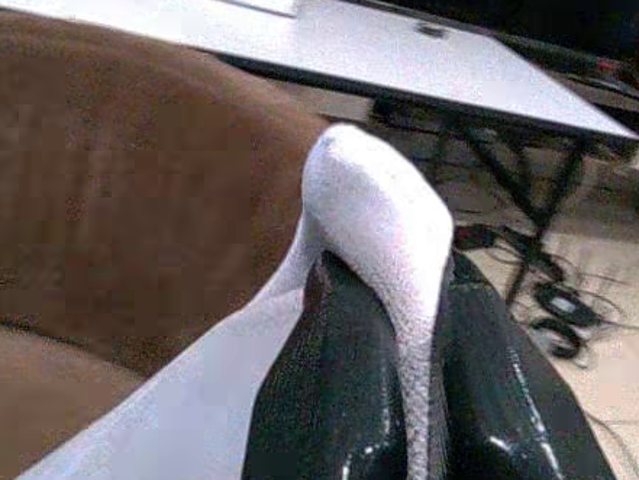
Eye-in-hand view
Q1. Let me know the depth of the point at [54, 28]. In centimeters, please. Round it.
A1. ~74cm

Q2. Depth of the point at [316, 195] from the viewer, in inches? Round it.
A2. ~3in

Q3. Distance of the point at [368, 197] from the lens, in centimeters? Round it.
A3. ~8cm

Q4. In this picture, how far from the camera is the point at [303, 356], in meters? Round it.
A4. ~0.07m

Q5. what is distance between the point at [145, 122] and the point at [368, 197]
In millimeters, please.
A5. ~676mm

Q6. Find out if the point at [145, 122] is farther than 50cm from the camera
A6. Yes

